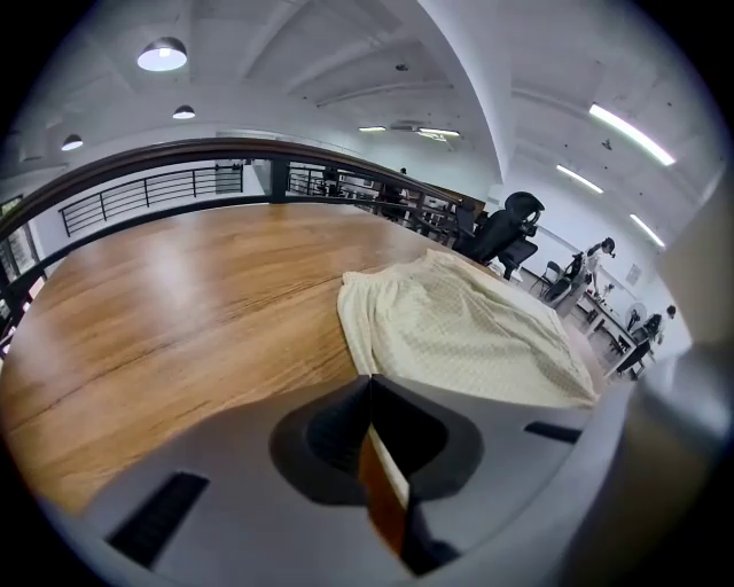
(1) Is the distance from the camera to pixel 270,261 greater than the distance to pixel 258,361? Answer yes or no.
Solution: yes
(2) Is the distance from the camera to pixel 426,329 greater than the distance to pixel 371,248? Answer yes or no.
Solution: no
(3) Is the distance from the camera to pixel 293,299 greater than the distance to pixel 418,220? Answer yes or no.
Solution: no
(4) What is the distance between pixel 293,299 and pixel 371,248, measured point to point? Tell me briefly.
Solution: Approximately 216mm.
(5) Depth estimate for pixel 208,268, please. Answer in a sentence.
Solution: The depth is 178mm.
